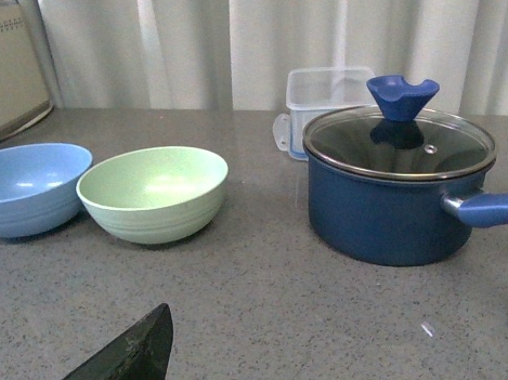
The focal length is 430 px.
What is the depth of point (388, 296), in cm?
33.4
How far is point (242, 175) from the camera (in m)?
0.519
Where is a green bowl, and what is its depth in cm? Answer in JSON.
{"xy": [155, 195], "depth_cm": 44.9}
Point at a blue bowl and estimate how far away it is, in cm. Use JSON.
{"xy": [8, 208], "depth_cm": 35.5}
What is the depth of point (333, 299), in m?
0.332
